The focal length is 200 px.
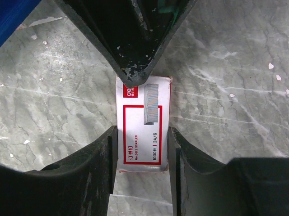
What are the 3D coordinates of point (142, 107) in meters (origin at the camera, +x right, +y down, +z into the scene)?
(-0.001, 0.000, 0.134)

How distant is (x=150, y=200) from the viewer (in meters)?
0.163

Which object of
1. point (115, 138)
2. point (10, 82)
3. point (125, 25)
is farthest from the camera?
point (10, 82)

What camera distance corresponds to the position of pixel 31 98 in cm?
15.3

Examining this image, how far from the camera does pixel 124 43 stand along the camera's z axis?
9.5cm

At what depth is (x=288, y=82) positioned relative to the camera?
14.3cm

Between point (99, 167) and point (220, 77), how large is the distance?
10.8cm

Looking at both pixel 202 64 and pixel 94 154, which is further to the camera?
pixel 202 64

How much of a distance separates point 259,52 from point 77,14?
5.08 inches

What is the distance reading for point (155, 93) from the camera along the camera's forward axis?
0.432ft

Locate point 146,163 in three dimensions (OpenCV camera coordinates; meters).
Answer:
(0.002, 0.039, 0.140)

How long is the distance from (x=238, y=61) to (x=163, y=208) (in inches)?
5.21

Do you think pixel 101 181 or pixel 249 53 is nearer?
pixel 101 181

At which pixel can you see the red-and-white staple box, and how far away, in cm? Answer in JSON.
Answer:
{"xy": [142, 116], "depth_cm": 13.4}

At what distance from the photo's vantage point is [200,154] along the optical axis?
0.289 ft

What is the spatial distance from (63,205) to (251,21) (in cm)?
15.8

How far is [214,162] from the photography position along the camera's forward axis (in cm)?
7.7

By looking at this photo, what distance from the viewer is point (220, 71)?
144 millimetres
